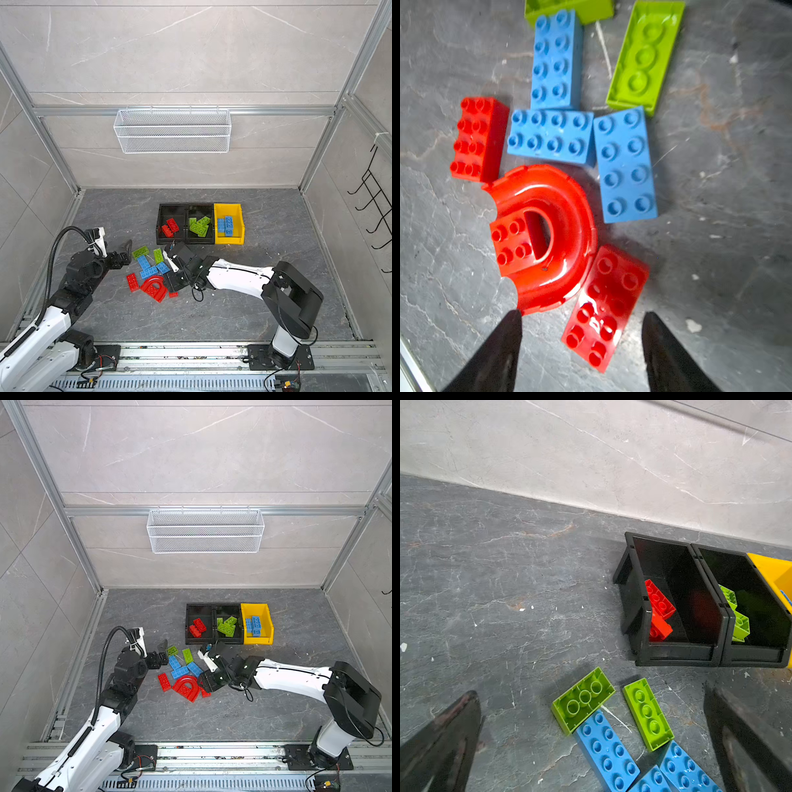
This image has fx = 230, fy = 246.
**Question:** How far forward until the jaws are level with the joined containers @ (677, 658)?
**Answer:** 6.2 in

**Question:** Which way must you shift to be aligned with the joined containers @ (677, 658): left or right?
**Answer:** right

